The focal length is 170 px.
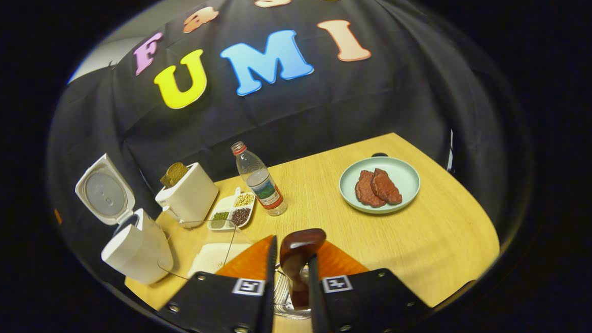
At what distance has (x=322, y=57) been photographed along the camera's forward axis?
1.779 feet

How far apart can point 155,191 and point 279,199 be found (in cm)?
91.6

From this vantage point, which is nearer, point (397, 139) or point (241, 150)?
point (241, 150)

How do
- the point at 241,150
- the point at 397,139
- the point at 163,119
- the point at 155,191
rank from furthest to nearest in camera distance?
1. the point at 155,191
2. the point at 163,119
3. the point at 397,139
4. the point at 241,150

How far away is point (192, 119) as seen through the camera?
66.4 cm

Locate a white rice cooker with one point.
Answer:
[137, 247]

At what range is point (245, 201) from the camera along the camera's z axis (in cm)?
49.6

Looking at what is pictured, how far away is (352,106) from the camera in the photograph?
0.641 m

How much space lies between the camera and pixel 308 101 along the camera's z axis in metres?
0.644

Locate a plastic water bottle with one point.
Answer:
[258, 181]

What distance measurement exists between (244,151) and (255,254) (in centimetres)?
27.3

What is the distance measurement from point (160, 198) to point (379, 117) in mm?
949

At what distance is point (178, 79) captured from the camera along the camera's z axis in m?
0.549

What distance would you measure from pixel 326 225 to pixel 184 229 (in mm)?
507

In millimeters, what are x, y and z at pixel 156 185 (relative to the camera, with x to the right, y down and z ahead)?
(-874, 136, 738)

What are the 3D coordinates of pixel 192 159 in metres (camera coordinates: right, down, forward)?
(-0.566, -0.044, 0.766)

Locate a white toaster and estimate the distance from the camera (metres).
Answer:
(187, 194), 0.449 metres

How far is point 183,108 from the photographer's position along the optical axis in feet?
2.064

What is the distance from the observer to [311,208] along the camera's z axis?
39.7cm

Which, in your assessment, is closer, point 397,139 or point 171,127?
point 397,139
